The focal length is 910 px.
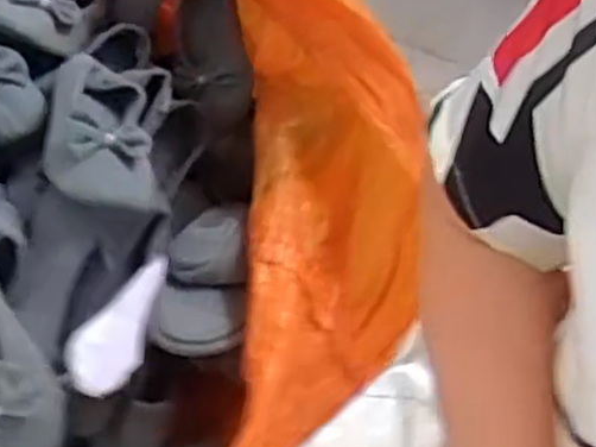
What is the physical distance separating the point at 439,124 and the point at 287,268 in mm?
461

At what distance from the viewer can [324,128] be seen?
96.8 cm

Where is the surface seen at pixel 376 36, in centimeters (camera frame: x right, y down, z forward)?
(8.1, -19.3, 94.2)

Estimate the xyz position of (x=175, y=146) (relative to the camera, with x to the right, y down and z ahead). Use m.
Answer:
(-0.138, -0.086, 1.027)

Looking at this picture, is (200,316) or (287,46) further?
(287,46)

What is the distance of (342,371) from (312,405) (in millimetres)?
51

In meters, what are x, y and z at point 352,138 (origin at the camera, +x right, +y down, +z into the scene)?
(0.057, -0.090, 0.968)

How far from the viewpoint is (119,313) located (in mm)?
800

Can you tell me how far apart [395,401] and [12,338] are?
0.337 meters

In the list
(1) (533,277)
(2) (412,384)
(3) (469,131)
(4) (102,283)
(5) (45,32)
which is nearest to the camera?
(3) (469,131)

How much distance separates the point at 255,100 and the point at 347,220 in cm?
22.0

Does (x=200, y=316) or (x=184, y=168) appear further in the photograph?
(x=184, y=168)

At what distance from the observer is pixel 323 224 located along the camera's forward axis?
0.941 metres

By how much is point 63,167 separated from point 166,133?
0.245 m

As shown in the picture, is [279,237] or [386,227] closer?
[279,237]

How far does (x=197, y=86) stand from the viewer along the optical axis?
106.6 centimetres

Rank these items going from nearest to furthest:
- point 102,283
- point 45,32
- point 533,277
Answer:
1. point 533,277
2. point 102,283
3. point 45,32

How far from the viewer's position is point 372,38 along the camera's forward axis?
0.944 m

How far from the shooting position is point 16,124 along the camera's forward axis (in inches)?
34.45

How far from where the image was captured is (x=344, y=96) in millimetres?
959

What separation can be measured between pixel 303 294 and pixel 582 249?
57.2 centimetres

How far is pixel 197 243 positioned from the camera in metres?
0.904

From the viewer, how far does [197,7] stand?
1.180 m
